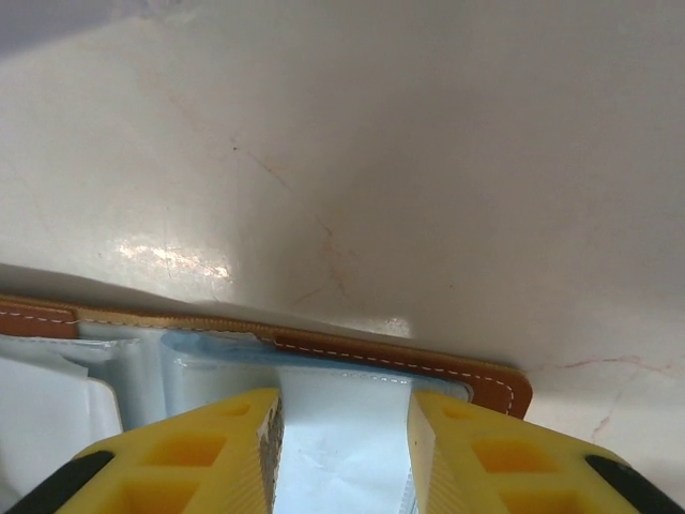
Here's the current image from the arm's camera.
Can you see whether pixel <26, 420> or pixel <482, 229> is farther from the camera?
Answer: pixel <26, 420>
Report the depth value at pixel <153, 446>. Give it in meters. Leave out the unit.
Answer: 0.066
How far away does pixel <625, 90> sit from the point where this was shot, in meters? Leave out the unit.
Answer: 0.069
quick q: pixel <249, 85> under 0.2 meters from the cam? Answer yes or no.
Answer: Yes
